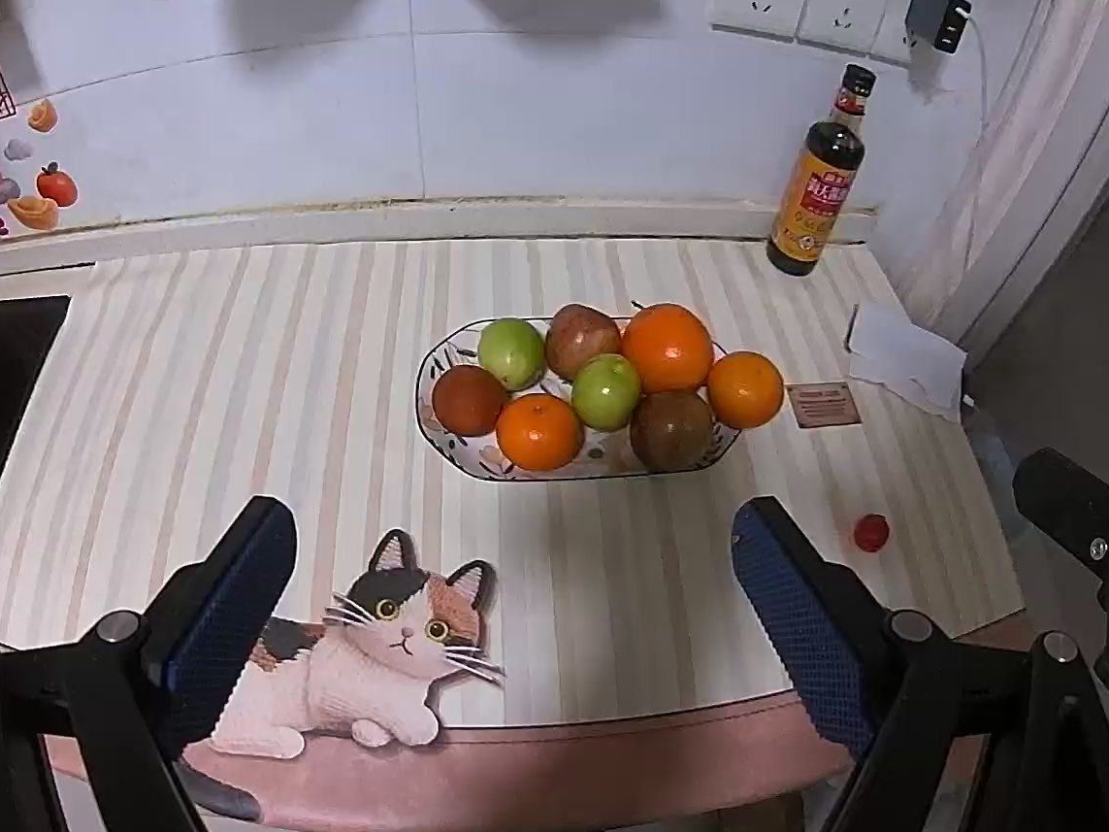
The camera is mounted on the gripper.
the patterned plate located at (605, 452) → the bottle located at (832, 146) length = 36.0 cm
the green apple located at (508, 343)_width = 5.9 cm
